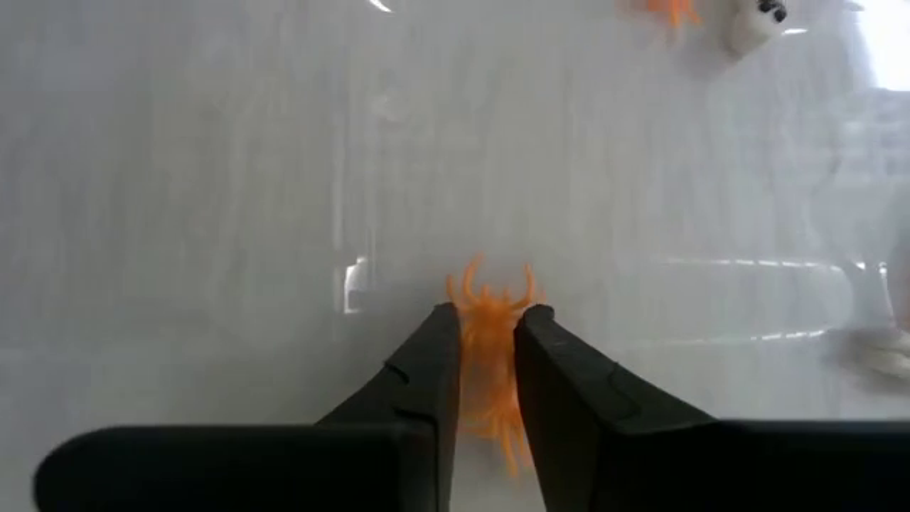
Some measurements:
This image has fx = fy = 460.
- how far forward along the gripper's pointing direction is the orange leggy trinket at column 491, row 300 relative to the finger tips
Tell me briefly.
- 0.2 in from the fingertips.
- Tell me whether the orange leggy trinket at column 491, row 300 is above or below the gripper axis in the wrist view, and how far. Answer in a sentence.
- Nudge it 0.2 in up.
